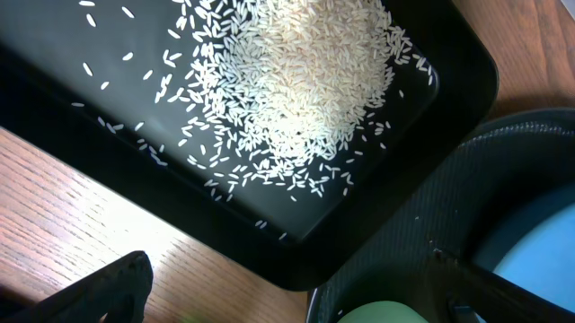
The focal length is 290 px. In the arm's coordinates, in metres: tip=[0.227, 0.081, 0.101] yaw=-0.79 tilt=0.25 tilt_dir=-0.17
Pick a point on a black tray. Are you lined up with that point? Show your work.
Black tray: at (50, 40)
Where the gripper would land: (256, 162)
Gap right in the picture ~ -0.108 m
Gap up in the picture ~ 0.074 m
Picture right, in the arm's axes = (cos(yaw), sin(yaw)) = (cos(-0.79), sin(-0.79)) = (0.704, -0.710)
Picture up, in the arm's axes = (-sin(yaw), cos(yaw)) = (0.710, 0.704)
Move = gap right * picture right + gap up * picture up = -0.108 * (0.704, -0.710) + 0.074 * (0.710, 0.704) = (-0.023, 0.129) m
Goal = tip + move = (0.227, 0.081) + (-0.023, 0.129) = (0.204, 0.210) m
Length of the move = sqrt((-0.023)**2 + 0.129**2) = 0.131 m
Lined up (within 0.02 m)? 0.131 >= 0.02, so no
